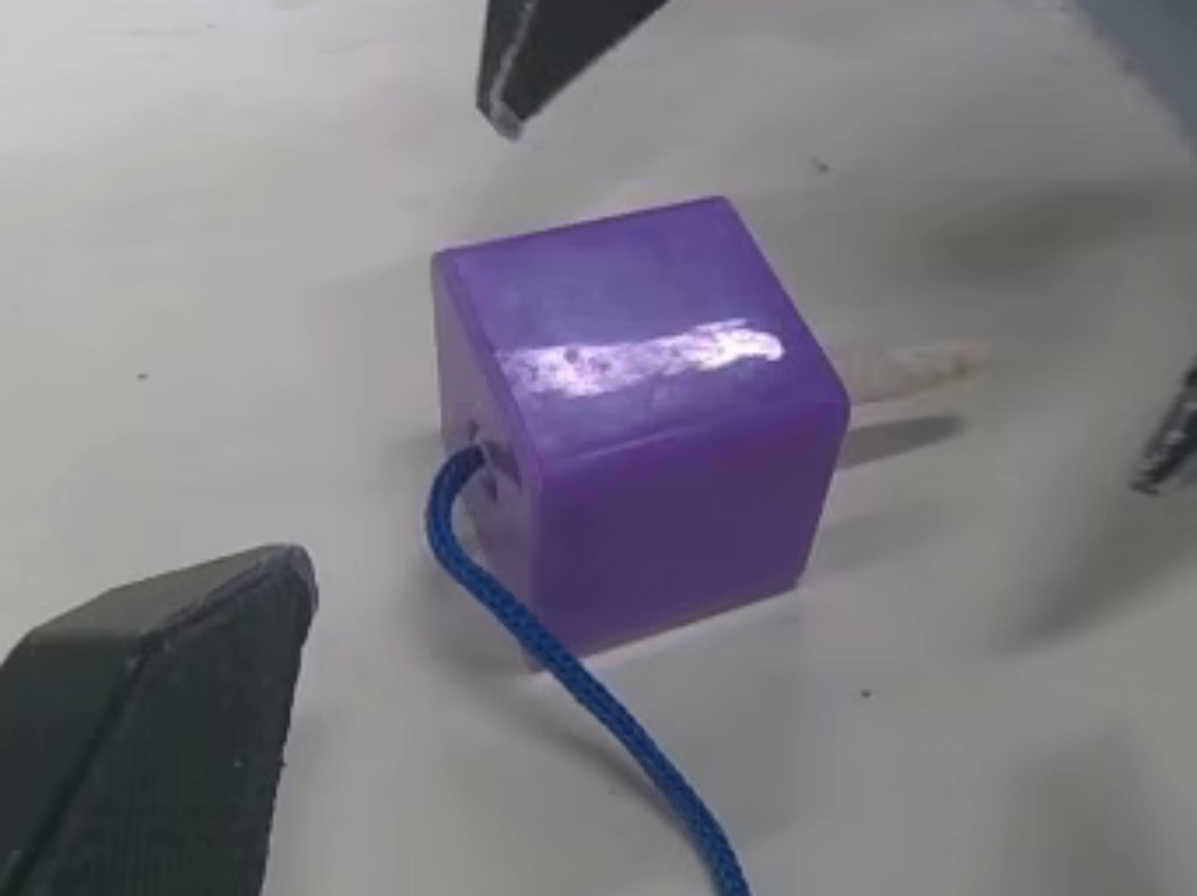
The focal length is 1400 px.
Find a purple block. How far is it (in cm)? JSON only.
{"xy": [635, 372], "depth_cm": 11.8}
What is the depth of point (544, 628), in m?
0.125
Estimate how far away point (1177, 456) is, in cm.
11.3
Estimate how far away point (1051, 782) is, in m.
0.126
